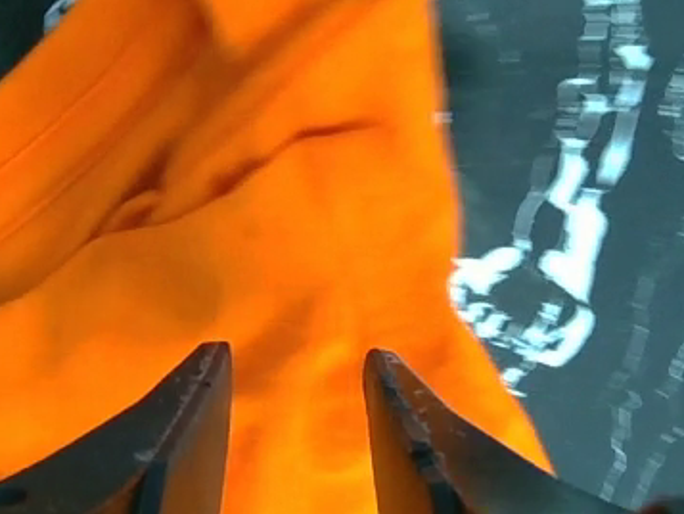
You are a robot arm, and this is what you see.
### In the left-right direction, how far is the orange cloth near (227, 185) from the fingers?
left by 15 millimeters

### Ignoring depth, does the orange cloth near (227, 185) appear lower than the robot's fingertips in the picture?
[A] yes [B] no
[B] no

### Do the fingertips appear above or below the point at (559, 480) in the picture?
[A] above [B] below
[A] above

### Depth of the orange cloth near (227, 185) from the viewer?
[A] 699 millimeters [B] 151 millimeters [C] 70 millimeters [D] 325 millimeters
[B] 151 millimeters

